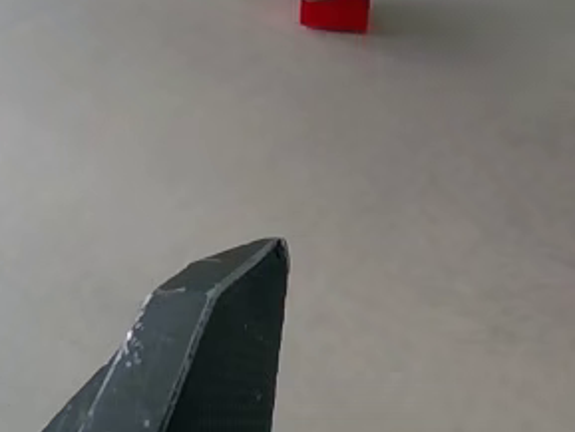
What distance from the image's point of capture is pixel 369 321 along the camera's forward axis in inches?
9.11

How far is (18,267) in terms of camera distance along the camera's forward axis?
249 mm

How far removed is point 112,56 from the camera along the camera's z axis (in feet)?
1.107

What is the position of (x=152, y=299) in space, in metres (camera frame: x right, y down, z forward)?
(-0.013, 0.008, 0.080)

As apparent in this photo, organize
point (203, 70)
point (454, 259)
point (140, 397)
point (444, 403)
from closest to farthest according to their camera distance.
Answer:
point (140, 397), point (444, 403), point (454, 259), point (203, 70)

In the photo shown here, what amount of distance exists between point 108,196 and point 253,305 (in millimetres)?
191

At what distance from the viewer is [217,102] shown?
314mm

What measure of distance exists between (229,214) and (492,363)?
0.099 meters

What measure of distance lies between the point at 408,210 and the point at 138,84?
0.124 m

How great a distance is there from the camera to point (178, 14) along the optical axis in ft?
1.185

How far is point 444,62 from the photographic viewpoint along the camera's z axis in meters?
0.340

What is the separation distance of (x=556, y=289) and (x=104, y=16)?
0.231 m

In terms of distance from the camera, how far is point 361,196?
27.3 cm

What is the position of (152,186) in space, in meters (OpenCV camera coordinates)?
(-0.045, -0.010, 0.277)

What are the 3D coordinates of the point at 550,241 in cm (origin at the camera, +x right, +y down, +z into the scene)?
(8.9, 0.9, 25.6)

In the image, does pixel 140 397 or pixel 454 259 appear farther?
pixel 454 259

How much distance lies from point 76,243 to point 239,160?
6.3cm

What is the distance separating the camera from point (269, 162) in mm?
286

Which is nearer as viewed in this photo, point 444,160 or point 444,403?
point 444,403

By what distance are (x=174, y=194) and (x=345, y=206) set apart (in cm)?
5.7

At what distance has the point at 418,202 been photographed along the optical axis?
27.1 cm

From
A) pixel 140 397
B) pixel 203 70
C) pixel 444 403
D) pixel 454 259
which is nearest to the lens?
pixel 140 397

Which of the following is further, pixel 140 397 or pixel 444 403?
pixel 444 403
